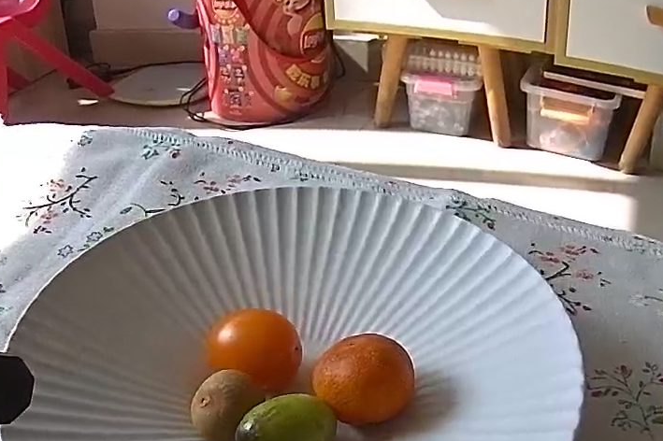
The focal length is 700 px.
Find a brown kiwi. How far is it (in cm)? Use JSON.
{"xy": [224, 405], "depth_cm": 24.3}
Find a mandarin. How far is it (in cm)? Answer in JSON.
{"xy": [365, 377], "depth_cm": 24.0}
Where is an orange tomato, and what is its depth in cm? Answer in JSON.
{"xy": [254, 347], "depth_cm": 25.9}
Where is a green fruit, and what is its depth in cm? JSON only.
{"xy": [287, 421], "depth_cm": 23.2}
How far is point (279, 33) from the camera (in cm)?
118.3
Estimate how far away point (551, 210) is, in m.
1.006
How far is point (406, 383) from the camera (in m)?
0.246
